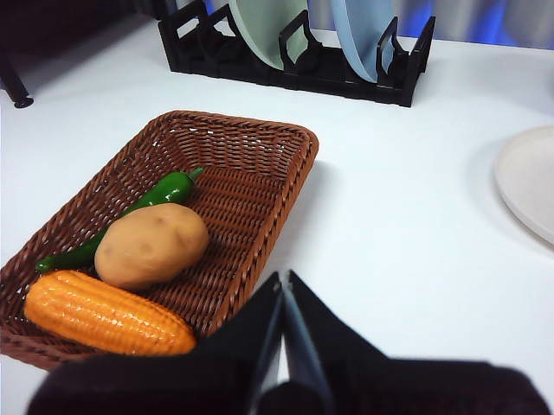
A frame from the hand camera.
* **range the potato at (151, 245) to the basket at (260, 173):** 0.167 m
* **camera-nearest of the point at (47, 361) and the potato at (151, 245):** The point at (47, 361)
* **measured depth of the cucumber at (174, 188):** 0.380 m
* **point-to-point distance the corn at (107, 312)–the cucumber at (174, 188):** 0.140 m
